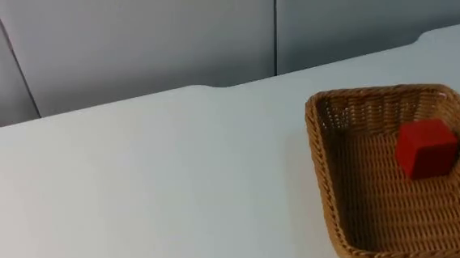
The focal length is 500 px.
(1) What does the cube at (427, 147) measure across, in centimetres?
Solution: Just about 7.6 centimetres.
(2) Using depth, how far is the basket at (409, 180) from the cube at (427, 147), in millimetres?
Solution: 49 millimetres
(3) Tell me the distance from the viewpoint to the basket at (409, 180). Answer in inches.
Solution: Somewhere near 24.2 inches.
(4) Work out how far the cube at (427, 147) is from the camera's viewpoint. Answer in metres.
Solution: About 0.586 metres from the camera.
